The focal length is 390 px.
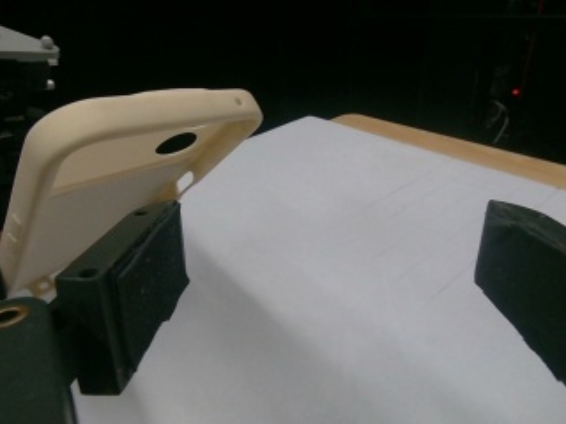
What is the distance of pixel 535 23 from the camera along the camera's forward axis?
0.959 m

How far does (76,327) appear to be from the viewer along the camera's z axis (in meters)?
0.066

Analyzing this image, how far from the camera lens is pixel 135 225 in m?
0.084

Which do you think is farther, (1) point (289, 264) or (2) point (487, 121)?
(2) point (487, 121)

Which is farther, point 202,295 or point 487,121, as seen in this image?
point 487,121

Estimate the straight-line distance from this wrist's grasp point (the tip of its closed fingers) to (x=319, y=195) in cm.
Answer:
32.0

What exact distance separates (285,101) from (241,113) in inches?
56.55

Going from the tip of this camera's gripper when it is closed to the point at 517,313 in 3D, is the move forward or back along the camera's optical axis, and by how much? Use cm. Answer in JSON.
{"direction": "back", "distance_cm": 2.6}

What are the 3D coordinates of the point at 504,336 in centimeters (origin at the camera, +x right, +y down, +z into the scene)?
(14.6, 8.2, 24.5)

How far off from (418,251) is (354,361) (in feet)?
0.413

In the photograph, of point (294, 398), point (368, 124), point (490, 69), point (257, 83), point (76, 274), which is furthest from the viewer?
point (490, 69)

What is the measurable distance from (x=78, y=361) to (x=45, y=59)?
195 millimetres

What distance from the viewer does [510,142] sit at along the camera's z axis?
185.3cm

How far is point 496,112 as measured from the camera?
1.804m

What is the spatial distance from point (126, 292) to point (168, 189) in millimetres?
125

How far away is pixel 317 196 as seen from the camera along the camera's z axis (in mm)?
425

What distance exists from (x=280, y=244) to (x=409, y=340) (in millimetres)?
148

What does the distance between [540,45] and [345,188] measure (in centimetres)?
179.5

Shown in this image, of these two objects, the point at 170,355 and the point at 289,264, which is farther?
the point at 289,264

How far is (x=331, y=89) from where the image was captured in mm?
1611

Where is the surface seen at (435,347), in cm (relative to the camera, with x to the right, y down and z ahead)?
(9.9, 8.8, 24.5)

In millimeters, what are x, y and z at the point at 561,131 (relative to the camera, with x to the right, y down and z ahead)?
(1178, -341, 1561)

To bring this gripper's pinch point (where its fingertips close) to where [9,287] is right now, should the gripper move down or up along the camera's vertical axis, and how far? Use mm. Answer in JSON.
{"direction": "down", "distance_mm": 25}

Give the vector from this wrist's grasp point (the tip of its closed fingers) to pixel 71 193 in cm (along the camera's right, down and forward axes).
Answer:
(-8.4, -1.3, 2.0)

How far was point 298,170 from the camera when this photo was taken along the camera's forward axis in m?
0.488

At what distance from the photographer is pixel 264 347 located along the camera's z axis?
10.33 inches

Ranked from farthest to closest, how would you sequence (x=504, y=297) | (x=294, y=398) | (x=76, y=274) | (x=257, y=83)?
(x=257, y=83) → (x=294, y=398) → (x=504, y=297) → (x=76, y=274)
